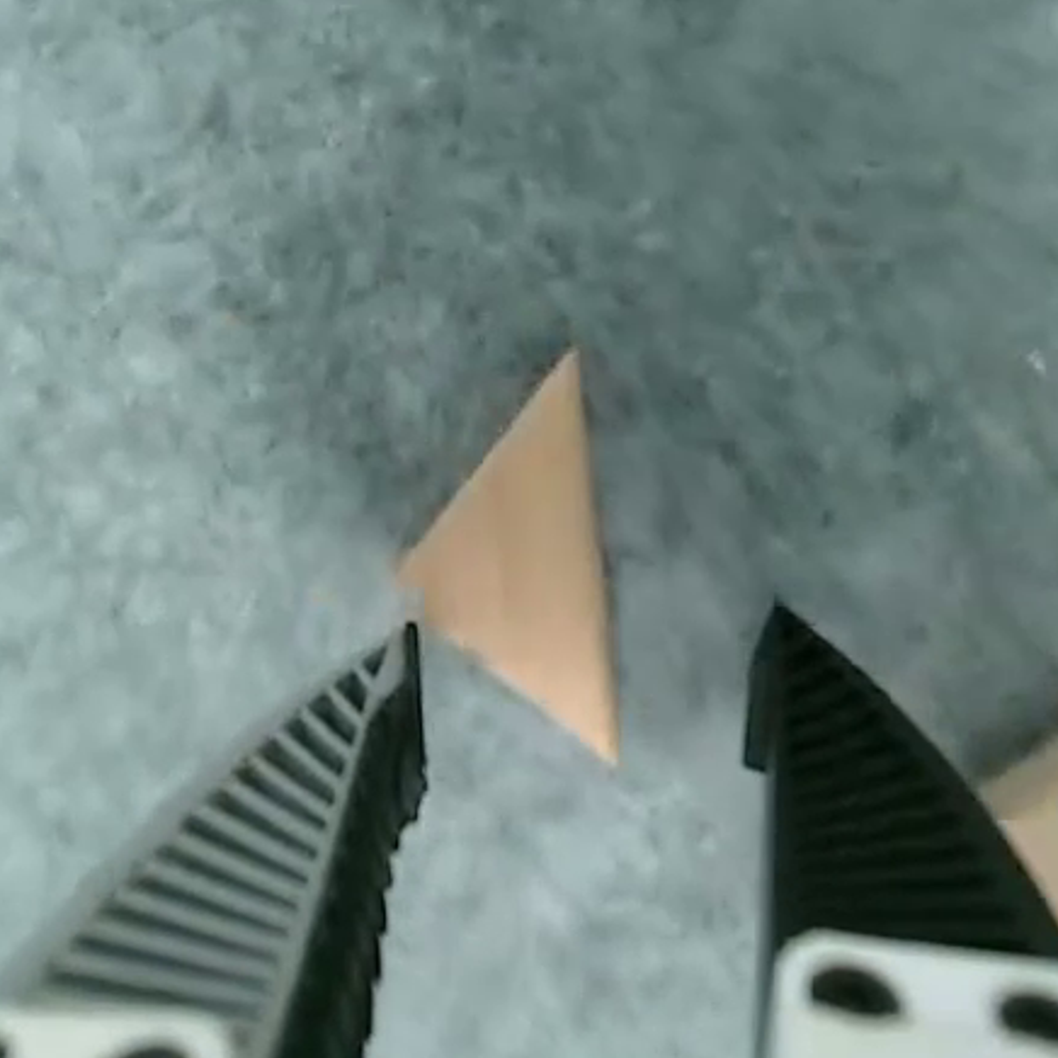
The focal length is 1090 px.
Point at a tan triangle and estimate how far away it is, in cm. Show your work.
Pixel: (520, 564)
Opposite edges: (398, 579), (603, 554)
Apparent span = sqrt((603 - 398)**2 + (579 - 554)**2) = 207 px
True span ~ 2.7 cm
Depth = focal length * true span / apparent span = 1090 * 2.7 / 207 = 14.2 cm
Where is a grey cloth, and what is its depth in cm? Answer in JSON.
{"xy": [132, 219], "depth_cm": 13.8}
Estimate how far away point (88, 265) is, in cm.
14.0
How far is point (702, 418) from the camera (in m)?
0.132
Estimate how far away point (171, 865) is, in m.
0.090
